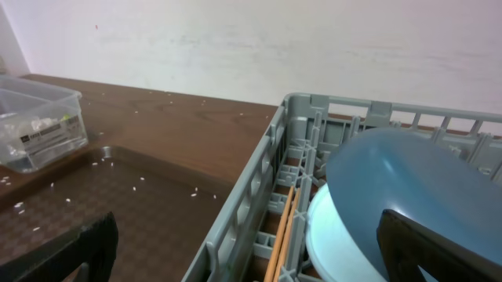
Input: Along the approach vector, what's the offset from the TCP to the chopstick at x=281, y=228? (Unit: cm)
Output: 14.8
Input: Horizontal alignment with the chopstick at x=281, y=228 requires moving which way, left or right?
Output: right
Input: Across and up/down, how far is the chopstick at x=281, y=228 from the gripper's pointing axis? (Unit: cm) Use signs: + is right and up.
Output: [3.6, -13.9]
